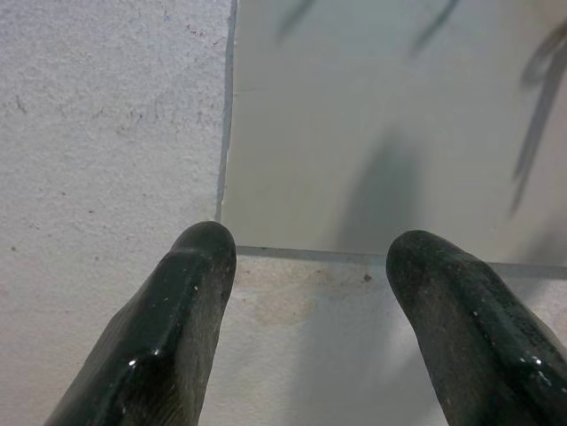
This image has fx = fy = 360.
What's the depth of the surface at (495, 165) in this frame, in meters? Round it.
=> About 0.22 m.
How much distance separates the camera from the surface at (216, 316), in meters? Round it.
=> About 0.09 m.
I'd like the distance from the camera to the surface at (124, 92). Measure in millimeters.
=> About 183 mm.
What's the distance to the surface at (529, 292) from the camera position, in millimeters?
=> About 260 mm.
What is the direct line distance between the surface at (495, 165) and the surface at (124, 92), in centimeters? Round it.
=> About 21 cm.
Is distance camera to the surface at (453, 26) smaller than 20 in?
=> Yes.
